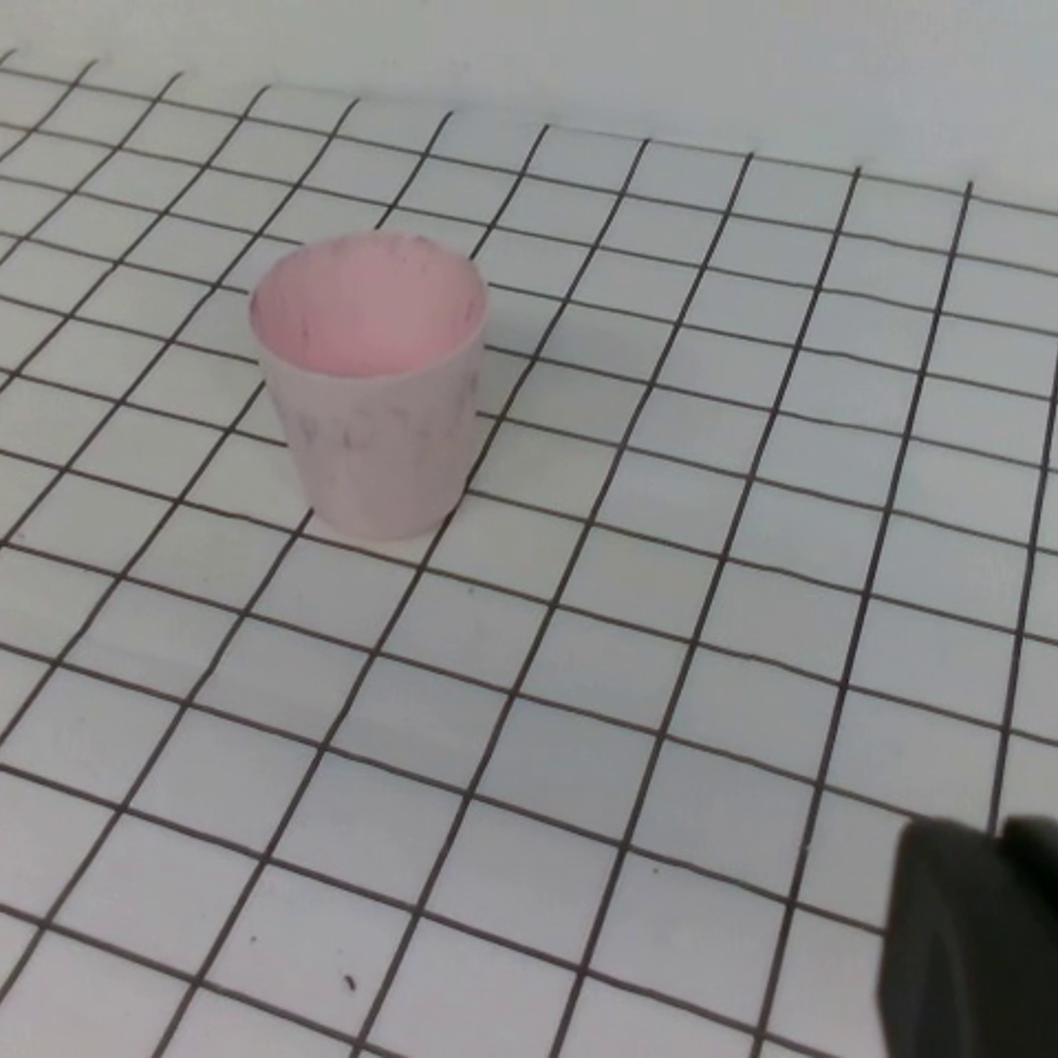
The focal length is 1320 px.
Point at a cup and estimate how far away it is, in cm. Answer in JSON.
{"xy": [369, 320], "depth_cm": 47.1}
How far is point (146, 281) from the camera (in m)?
0.587
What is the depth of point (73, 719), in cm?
43.8
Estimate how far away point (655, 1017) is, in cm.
36.8
